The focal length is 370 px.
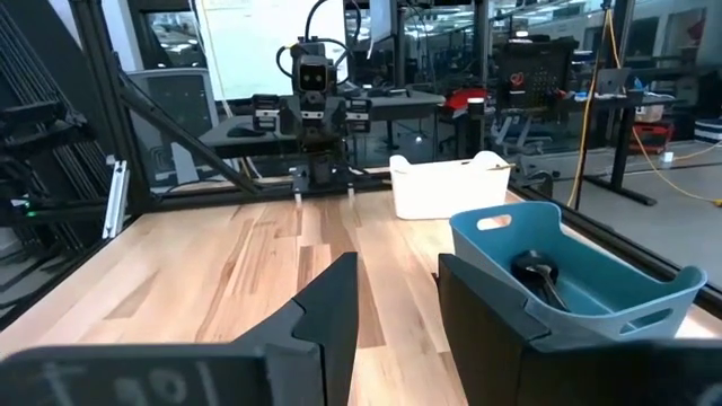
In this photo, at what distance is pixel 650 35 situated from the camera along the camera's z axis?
146.81 inches

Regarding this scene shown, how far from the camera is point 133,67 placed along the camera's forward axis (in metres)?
3.060

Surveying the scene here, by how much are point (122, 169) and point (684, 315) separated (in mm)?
808

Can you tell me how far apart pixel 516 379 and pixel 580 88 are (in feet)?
9.325

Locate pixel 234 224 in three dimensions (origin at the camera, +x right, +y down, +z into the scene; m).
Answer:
(-0.232, 0.037, 0.636)

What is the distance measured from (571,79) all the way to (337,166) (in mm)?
2177

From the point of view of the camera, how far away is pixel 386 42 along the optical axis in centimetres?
143.2

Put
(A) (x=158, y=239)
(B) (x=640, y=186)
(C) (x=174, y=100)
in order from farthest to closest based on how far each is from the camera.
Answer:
1. (B) (x=640, y=186)
2. (C) (x=174, y=100)
3. (A) (x=158, y=239)

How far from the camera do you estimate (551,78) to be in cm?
224.5

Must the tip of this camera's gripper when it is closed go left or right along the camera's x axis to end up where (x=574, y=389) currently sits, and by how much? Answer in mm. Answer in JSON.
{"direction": "right", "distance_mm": 16}

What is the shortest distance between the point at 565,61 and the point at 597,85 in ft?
1.428

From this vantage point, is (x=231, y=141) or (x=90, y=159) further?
(x=90, y=159)

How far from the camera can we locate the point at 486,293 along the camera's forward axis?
0.253ft

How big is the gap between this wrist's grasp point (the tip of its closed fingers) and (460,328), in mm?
28

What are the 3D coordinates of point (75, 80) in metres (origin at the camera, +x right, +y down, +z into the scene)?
(-2.049, -0.859, 2.538)

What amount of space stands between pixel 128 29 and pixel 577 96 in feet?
11.550

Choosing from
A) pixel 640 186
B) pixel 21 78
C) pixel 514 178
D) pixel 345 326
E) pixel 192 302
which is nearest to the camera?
pixel 345 326

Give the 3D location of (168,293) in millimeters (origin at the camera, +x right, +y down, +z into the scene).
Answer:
(-242, 110, 443)

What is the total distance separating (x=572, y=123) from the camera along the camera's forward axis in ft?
11.667

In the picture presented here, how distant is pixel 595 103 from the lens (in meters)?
2.411

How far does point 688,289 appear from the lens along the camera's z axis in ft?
0.847

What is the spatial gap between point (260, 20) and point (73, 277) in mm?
2939

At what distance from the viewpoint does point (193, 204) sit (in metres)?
0.726

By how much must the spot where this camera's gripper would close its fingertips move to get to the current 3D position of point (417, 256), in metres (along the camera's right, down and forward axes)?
(0.058, 0.054, 0.390)

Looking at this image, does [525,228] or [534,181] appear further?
[534,181]

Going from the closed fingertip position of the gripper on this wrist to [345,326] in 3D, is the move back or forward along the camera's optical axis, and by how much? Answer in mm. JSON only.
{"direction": "back", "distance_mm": 31}
